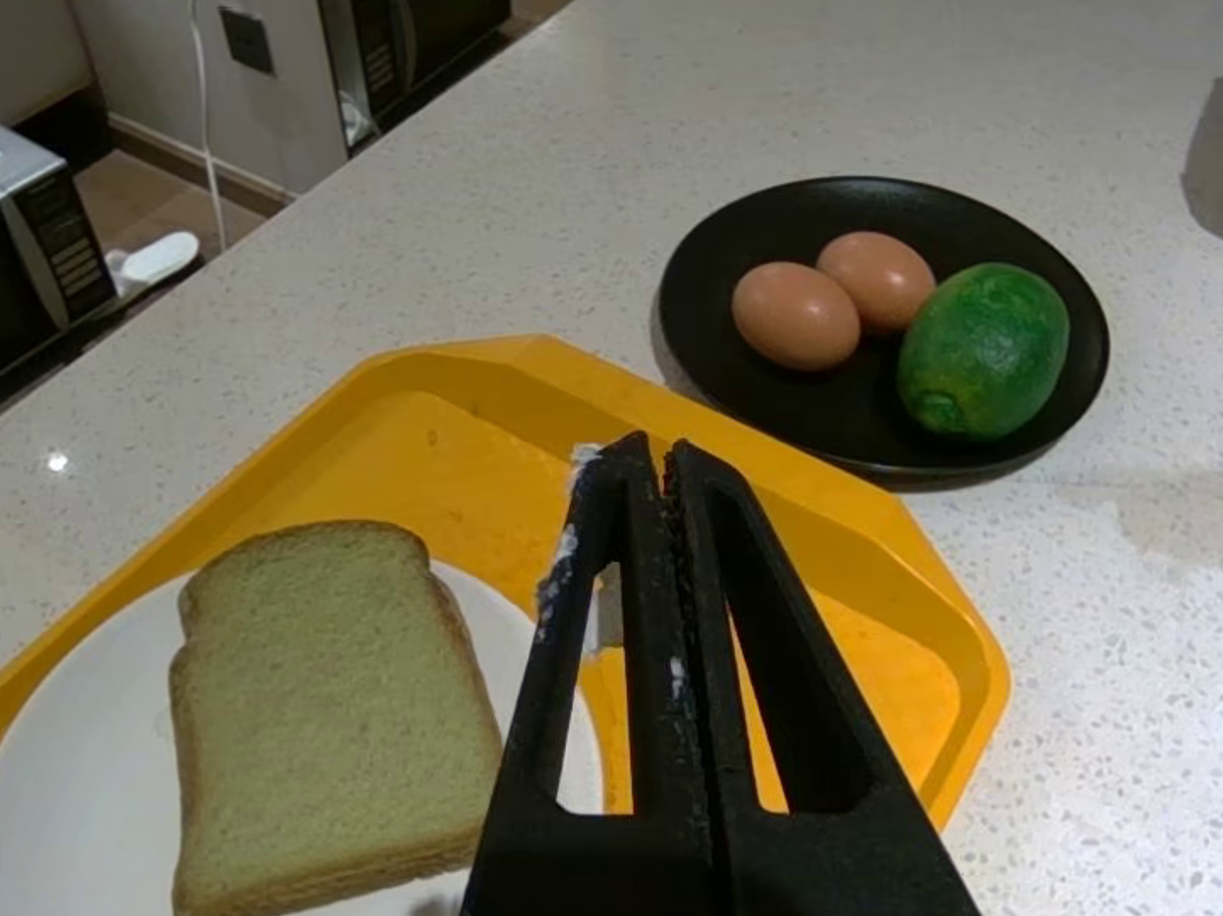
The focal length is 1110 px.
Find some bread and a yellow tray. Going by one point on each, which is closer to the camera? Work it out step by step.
Bread: pixel (332, 718), depth ≈ 37.4 cm
Yellow tray: pixel (431, 444), depth ≈ 48.8 cm
Compare the depths: 37.4 < 48.8
Closer: bread
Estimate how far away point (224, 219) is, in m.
2.079
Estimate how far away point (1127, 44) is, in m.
0.700
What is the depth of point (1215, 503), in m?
0.466
